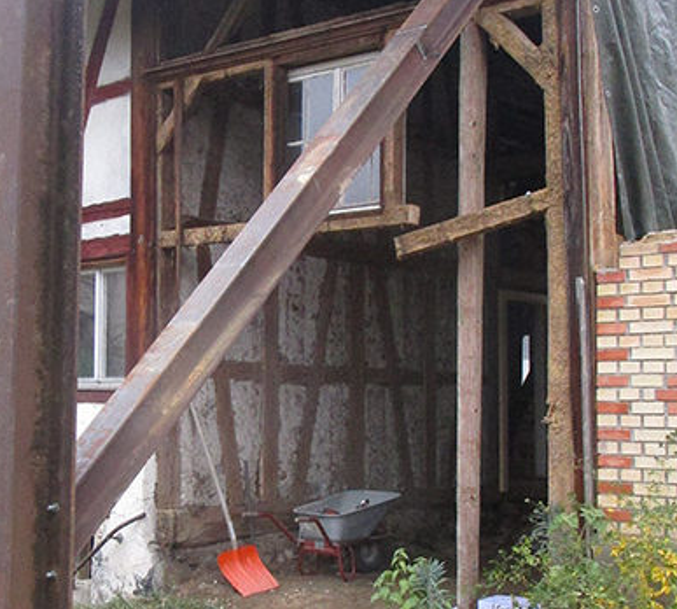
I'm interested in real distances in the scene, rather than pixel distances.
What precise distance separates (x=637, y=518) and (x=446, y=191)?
5684 mm

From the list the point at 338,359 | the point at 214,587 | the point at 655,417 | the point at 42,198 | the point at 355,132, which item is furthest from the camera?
the point at 338,359

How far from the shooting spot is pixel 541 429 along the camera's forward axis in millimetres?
12507

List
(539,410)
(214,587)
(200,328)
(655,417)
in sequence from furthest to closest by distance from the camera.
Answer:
1. (539,410)
2. (214,587)
3. (655,417)
4. (200,328)

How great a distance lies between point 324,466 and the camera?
378 inches

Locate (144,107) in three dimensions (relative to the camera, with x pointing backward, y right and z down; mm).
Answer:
(-8626, -1546, -1565)

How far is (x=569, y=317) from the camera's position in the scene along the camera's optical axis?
20.6ft

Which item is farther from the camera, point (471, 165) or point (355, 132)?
point (471, 165)

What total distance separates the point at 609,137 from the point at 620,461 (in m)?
1.78

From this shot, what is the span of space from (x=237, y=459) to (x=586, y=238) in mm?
3695

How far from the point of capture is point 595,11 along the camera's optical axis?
6143 millimetres

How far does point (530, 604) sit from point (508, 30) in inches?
131

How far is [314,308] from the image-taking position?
954 cm

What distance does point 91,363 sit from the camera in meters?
8.91

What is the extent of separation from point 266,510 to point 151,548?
1.10 m

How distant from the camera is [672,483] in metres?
5.79

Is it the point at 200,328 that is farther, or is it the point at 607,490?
the point at 607,490

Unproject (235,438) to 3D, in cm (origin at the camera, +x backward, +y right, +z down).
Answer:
(-875, -83, 108)

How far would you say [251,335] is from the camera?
8.98 meters

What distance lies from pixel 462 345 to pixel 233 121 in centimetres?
340

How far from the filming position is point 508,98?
10602 mm

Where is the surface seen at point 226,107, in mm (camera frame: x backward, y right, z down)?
(-8925, -919, -1608)

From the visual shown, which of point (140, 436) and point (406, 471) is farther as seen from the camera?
point (406, 471)
